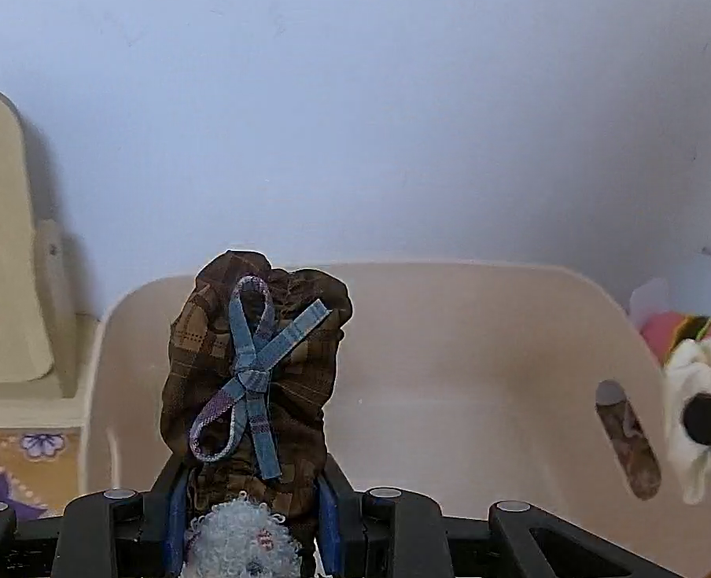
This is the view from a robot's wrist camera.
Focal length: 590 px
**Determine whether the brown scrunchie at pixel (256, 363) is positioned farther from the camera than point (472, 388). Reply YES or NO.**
NO

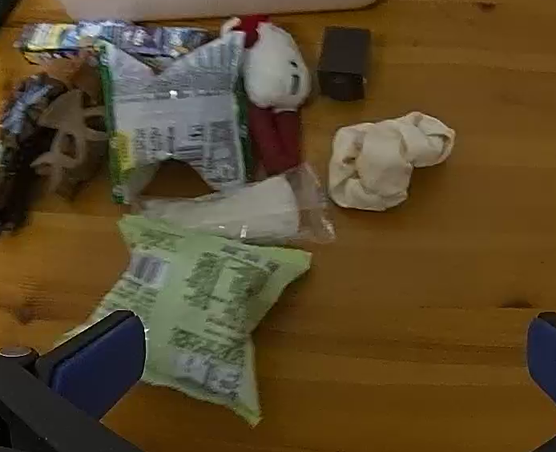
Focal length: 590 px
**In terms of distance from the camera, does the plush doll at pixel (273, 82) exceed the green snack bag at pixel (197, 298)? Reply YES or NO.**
YES

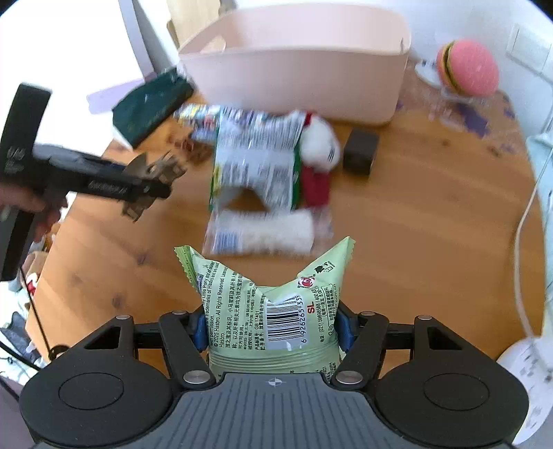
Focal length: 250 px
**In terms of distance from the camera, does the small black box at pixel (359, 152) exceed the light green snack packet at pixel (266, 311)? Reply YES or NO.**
YES

